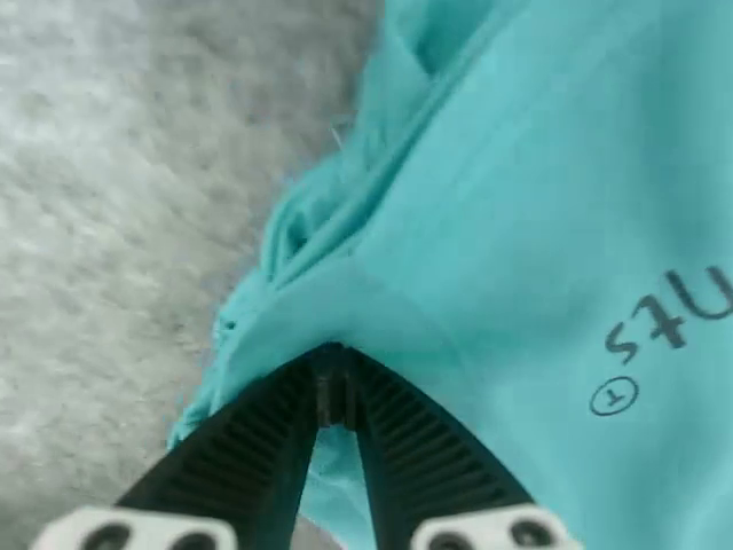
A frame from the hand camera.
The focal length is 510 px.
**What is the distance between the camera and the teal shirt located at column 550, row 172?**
Roughly 10.9cm.

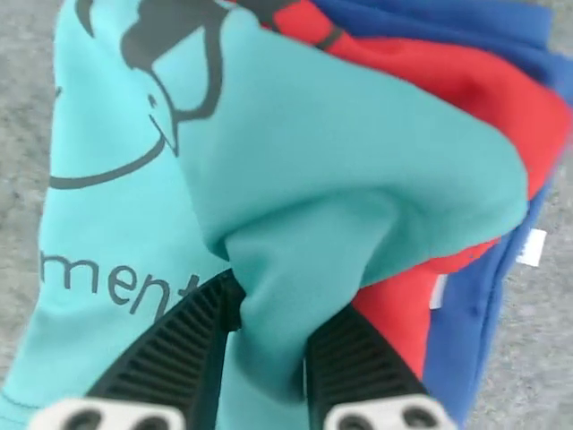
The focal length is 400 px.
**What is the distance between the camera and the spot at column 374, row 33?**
Roughly 14.3cm.

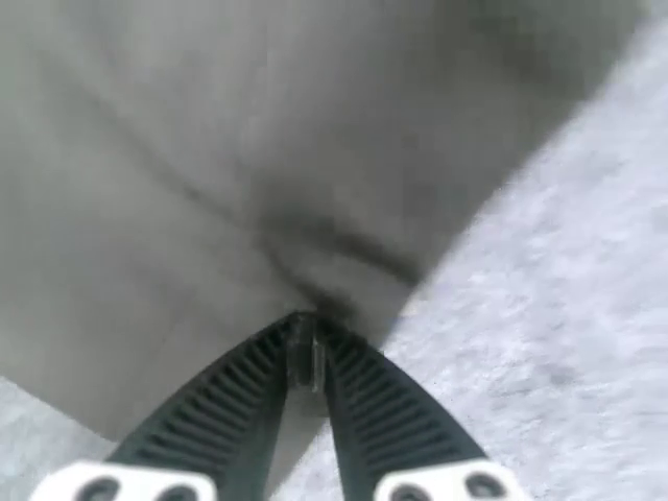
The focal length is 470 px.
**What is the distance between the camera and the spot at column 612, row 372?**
Roughly 23.3cm.

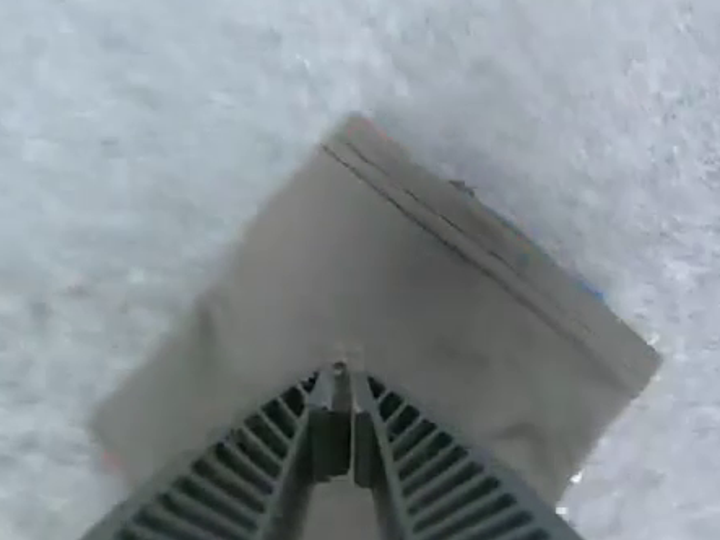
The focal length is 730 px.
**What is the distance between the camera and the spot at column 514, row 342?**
Roughly 29.9cm.

